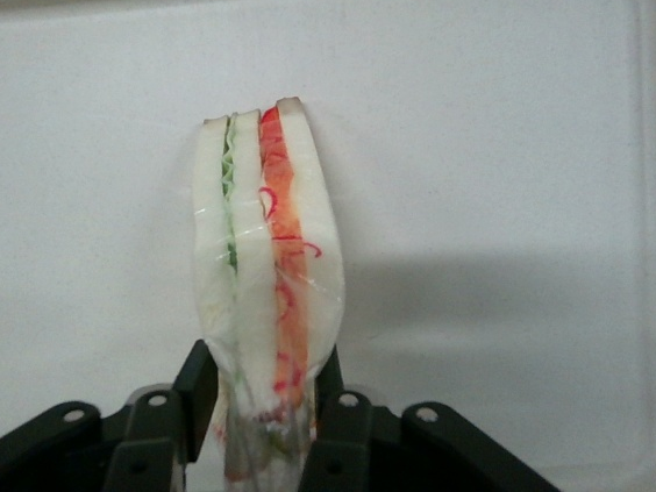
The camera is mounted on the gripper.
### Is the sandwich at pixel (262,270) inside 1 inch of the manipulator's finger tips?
No

